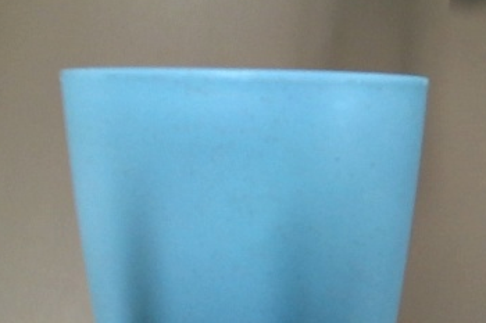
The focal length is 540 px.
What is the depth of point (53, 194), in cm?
52.1
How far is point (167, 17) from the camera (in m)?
0.584
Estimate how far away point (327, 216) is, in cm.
9.4
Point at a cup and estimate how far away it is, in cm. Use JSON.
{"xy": [249, 273], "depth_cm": 9.4}
